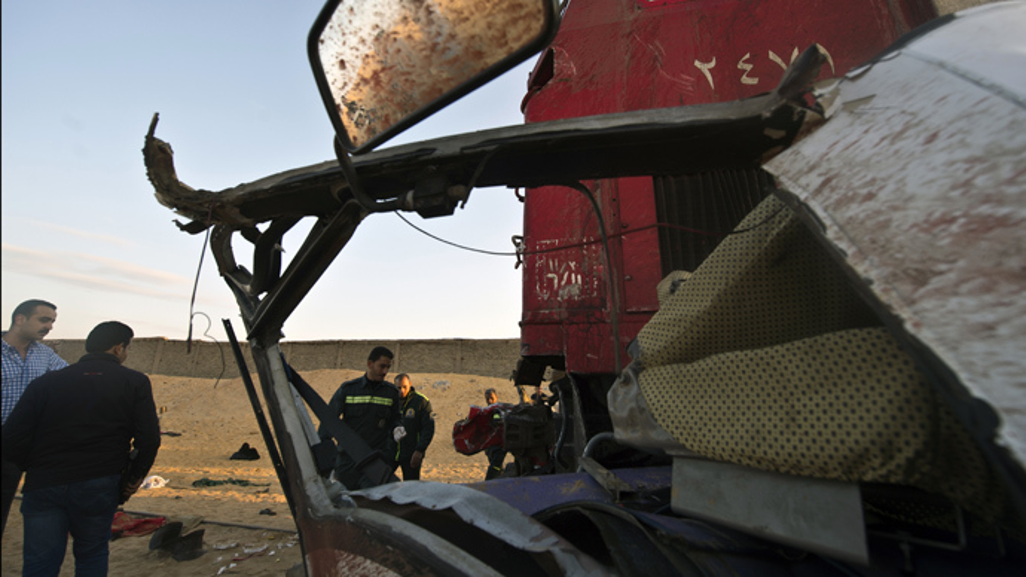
Q: how far away is the dented metal sheet at [489, 521] from the standing man at [366, 417]
[A] 140 cm
[B] 297 cm
A: [B] 297 cm
